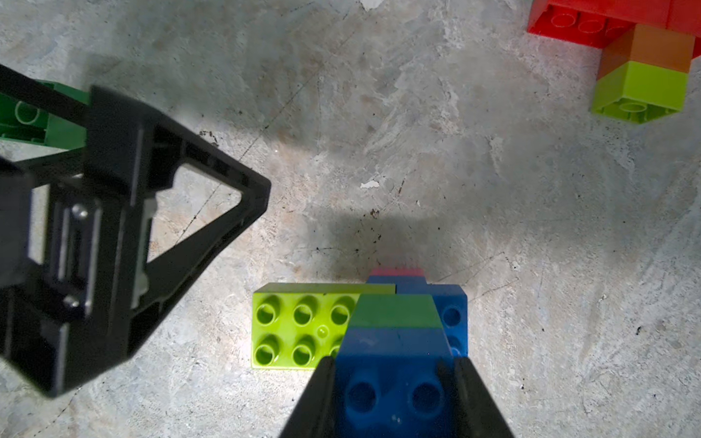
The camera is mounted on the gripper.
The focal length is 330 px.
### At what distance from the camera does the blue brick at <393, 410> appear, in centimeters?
8.8 centimeters.

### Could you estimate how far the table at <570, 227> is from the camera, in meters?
0.191 meters.

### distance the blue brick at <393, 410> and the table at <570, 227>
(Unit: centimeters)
16.7 centimeters.

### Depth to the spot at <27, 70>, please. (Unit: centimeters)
22.9 centimeters.

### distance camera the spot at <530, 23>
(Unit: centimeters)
18.6 centimeters.

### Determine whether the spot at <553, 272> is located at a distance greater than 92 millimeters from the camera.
Yes.

